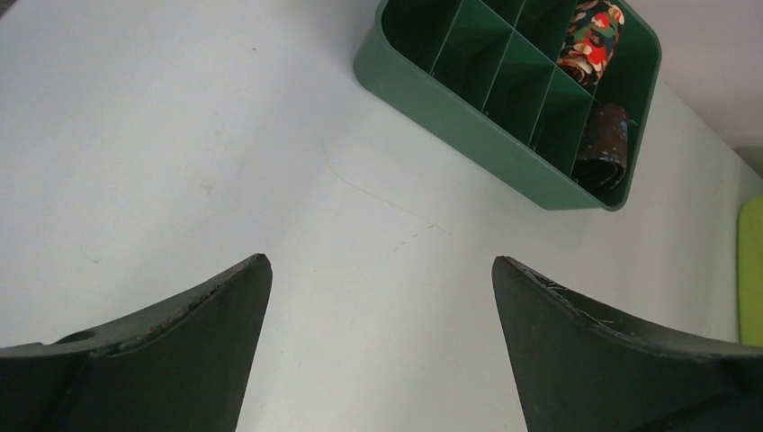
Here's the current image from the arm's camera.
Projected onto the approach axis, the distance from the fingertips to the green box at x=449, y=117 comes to 0.212 meters.
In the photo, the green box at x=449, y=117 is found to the right of the gripper.
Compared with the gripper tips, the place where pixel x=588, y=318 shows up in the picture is lower.
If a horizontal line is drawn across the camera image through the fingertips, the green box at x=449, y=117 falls above it.
